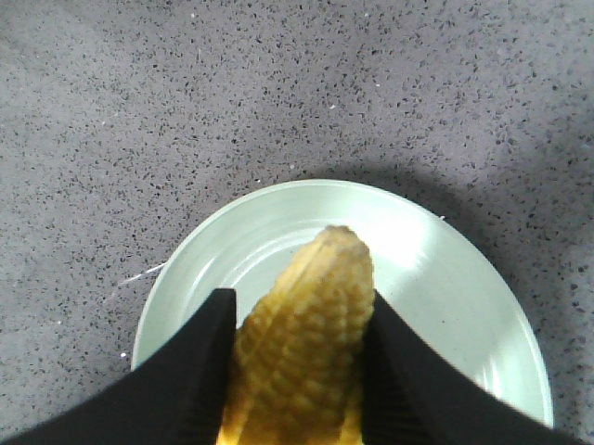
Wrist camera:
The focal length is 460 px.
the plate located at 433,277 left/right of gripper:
right
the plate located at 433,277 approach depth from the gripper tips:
76 mm
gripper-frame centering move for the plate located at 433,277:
61 mm to the right, then 31 mm down
